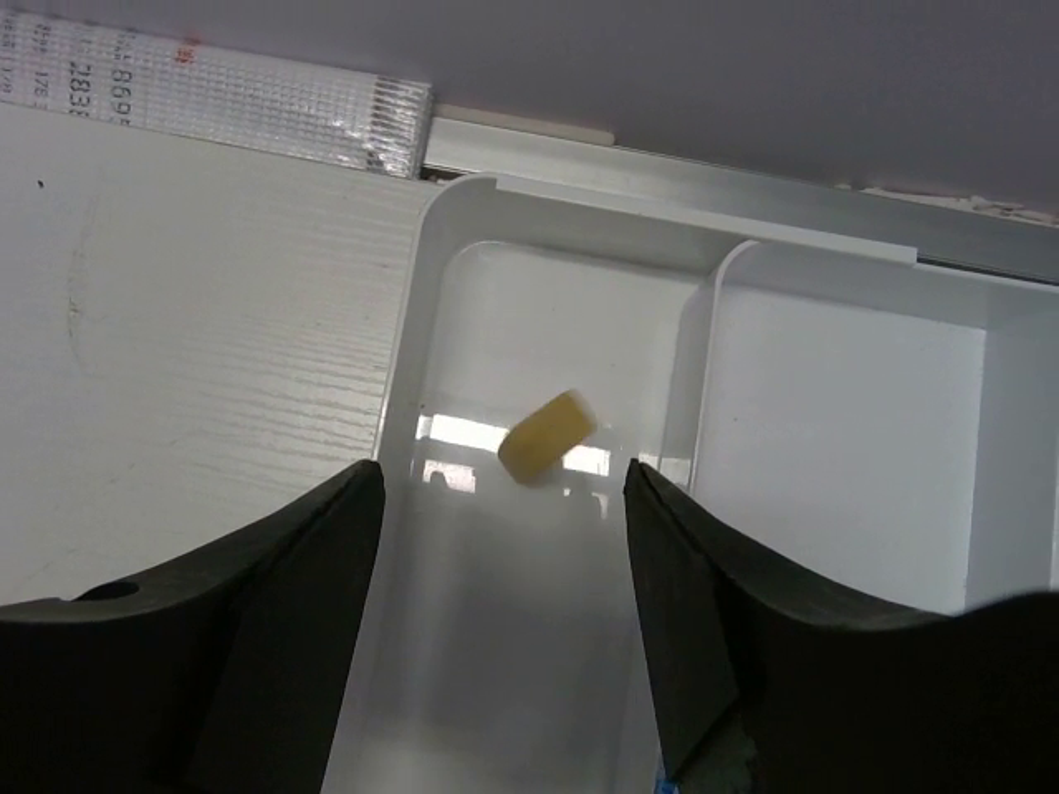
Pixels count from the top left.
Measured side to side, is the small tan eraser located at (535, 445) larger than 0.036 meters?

Nope

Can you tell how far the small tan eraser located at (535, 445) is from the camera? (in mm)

It's 198 millimeters away.

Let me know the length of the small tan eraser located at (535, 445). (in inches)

around 1.2 inches

